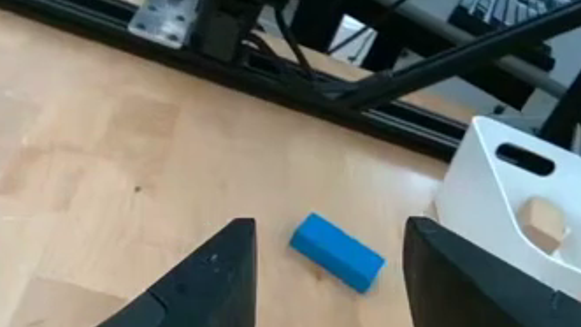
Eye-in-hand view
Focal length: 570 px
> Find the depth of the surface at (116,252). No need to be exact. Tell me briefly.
317 mm.
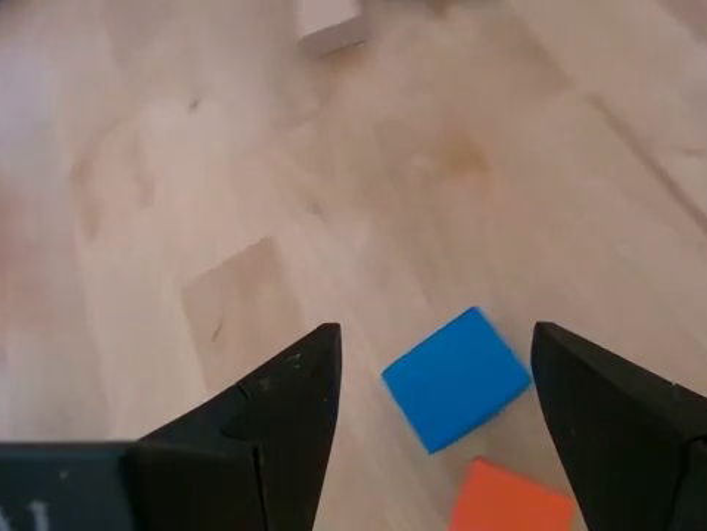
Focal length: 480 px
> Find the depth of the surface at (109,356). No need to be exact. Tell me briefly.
213 mm.
